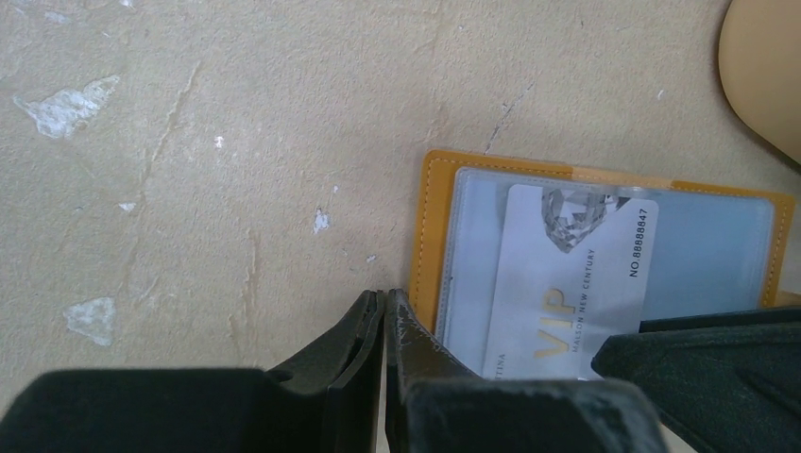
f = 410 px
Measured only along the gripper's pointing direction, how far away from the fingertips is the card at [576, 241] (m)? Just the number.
0.014

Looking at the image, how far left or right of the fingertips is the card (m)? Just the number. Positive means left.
-0.069

